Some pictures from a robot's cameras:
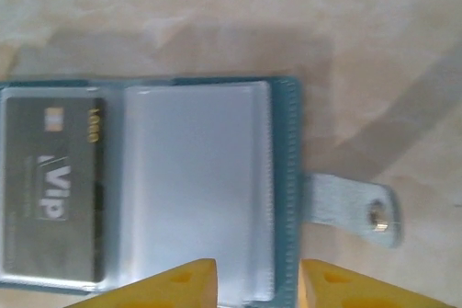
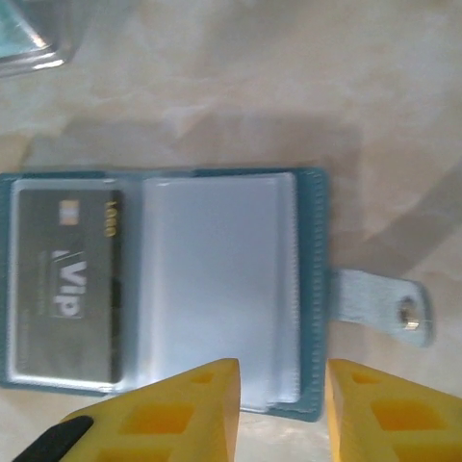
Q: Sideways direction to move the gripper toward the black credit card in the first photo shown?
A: left
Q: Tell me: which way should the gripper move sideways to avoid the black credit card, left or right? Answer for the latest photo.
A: right
